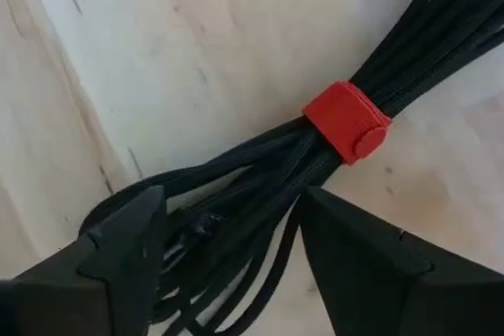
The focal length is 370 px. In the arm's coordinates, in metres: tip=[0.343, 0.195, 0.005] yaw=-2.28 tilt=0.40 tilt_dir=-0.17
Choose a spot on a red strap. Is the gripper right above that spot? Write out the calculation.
Red strap: pixel (342, 113)
Spot straight below the gripper: (244, 202)
Offset right in the image ≈ 0.028 m
Offset up in the image ≈ 0.027 m
Image right, in the arm's axes = (cos(yaw), sin(yaw)) = (cos(-2.28), sin(-2.28)) = (-0.651, -0.759)
Image up, in the arm's axes = (-sin(yaw), cos(yaw)) = (0.759, -0.651)
Move = offset right × image right + offset up × image up = 0.028 × (-0.651, -0.759) + 0.027 × (0.759, -0.651) = (0.002, -0.039) m
Goal = tip + move = (0.343, 0.195) + (0.002, -0.039) = (0.345, 0.156) m
Length of the move = √(0.002² + (-0.039)²) = 0.039 m
Lined up (within 0.02 m)? 0.039 ≥ 0.02, so no
